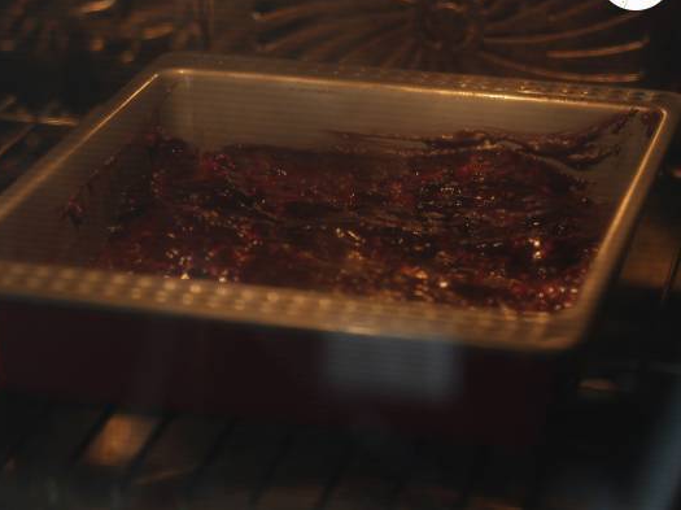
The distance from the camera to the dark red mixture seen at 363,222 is 717 millimeters.
